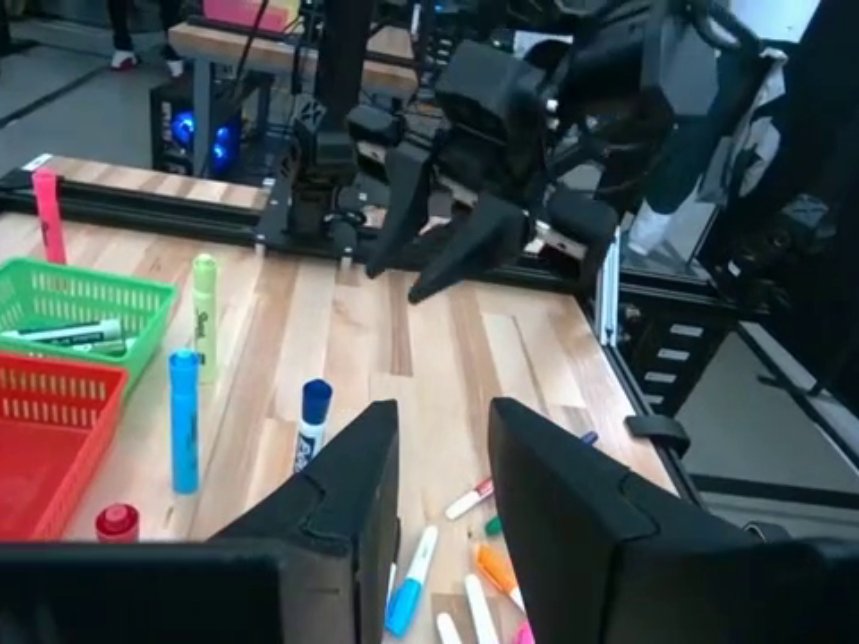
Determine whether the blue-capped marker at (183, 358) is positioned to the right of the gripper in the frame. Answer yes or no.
No
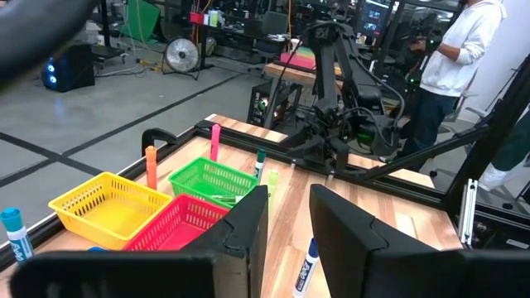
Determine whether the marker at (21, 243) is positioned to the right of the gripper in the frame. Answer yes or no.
No
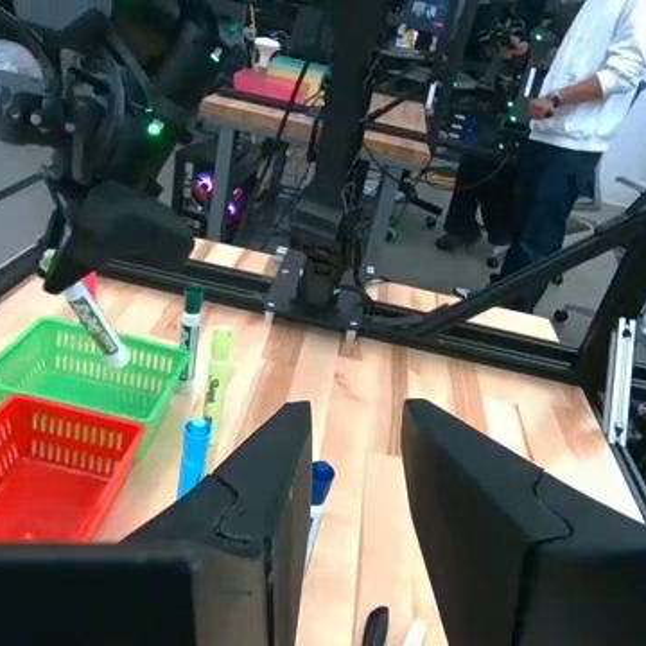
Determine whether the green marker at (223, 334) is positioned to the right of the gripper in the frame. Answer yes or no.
No
